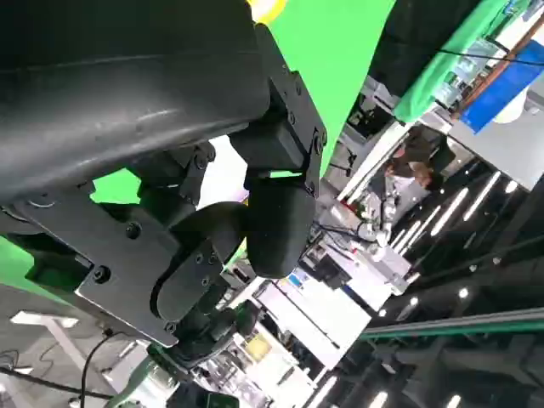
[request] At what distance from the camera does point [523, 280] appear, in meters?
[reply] Approximately 3.084 meters.
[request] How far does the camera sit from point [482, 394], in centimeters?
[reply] 264.3 centimeters or so.
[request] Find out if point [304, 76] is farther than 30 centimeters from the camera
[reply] yes
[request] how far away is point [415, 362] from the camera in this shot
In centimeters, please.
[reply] I'd say 364.6 centimeters.
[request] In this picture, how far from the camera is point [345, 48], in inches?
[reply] I'd say 17.6 inches.
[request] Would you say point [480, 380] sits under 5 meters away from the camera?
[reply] yes
